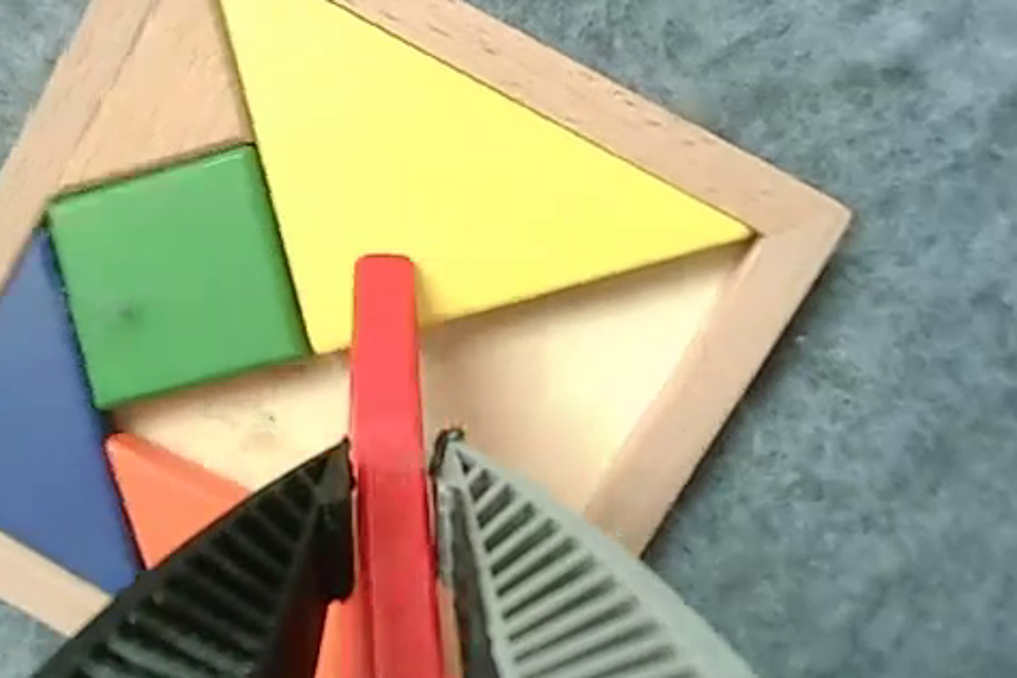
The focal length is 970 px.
Suppose the camera were aimed squarely at the big yellow triangle near (x=432, y=161). Which way, left or right, should it pan to center the green square near (x=177, y=271)?
Left.
If you spun the picture half a turn, which of the big yellow triangle near (x=432, y=161) or the green square near (x=177, y=271) would sit lower in the frame?
The big yellow triangle.
If a cursor moved straight across the picture from right to left, would it pass the green square near (x=177, y=271) before the big yellow triangle near (x=432, y=161)?
No.
